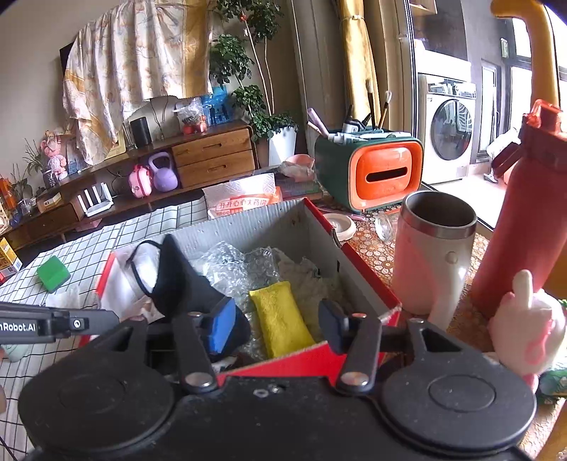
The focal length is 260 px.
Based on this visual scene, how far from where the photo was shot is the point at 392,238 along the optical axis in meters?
0.419

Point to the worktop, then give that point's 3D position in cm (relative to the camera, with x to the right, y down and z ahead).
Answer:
(376, 252), at (15.6, 1.7, 40.4)

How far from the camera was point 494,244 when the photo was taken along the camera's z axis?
242 millimetres

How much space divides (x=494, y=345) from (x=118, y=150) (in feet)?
6.970

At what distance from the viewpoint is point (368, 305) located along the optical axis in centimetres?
21.6

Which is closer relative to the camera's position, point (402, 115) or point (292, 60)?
point (402, 115)

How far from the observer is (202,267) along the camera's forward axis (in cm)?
29.2

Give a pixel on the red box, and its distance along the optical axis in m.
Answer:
(358, 273), 0.230 m

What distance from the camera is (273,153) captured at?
1.679 meters

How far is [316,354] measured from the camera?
167 mm

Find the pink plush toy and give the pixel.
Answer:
(525, 326)

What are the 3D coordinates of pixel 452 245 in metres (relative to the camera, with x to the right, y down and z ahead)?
(0.162, 0.004, 0.209)

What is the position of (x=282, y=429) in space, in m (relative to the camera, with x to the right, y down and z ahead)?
(0.001, 0.037, 0.042)

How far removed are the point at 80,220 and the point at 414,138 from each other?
2039 millimetres

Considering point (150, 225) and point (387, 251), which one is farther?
point (150, 225)

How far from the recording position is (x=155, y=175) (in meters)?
1.580

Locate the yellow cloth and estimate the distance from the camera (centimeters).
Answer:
(280, 319), 23.2 centimeters

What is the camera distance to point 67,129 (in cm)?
134.3

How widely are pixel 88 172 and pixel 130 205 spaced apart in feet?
1.373

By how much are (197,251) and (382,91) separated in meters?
1.523

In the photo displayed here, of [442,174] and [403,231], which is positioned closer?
[403,231]
